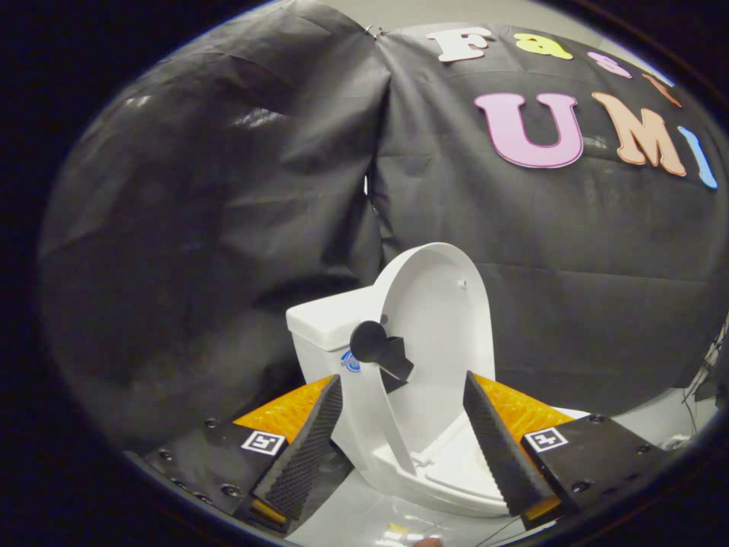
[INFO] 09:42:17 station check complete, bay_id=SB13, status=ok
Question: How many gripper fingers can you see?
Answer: I can see two gripper fingers.

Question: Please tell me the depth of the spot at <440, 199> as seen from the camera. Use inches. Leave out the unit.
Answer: 24.6

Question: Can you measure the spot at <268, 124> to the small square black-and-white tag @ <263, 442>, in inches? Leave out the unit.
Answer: 21.7

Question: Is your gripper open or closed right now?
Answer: It's open.

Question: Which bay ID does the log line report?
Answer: SB13

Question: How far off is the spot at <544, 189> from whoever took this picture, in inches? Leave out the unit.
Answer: 18.1

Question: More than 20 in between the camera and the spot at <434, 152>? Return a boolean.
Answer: True

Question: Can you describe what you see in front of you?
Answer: A small white model toilet with its lid raised stands on a pale surface, between my two black and orange gripper fingers. Behind it hangs a wrinkled black sheet with colourful letters stuck to its upper right. The view is round and dark at the edges, as if through a fisheye lens.

